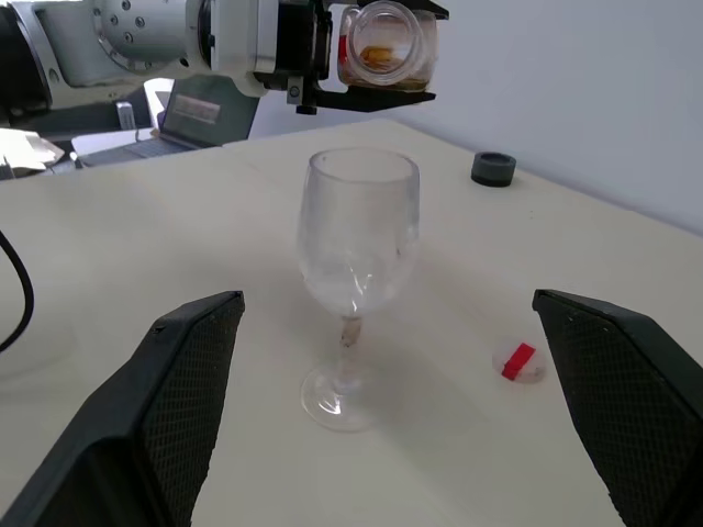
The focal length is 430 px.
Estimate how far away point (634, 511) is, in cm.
6.9
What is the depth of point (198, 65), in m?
0.262
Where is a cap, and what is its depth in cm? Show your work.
Pixel: (517, 361)
Opposite edges: (515, 381), (523, 342)
Span in pixels = √((523 - 515)² + (381 - 342)²) = 40 px
Physical span ≈ 3.2 cm
Distance = focal length × physical span / span in pixels = 430 × 3.2 / 40 = 34.4 cm
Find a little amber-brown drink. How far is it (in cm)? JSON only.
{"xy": [378, 53], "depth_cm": 24.0}
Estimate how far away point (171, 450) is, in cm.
6.5
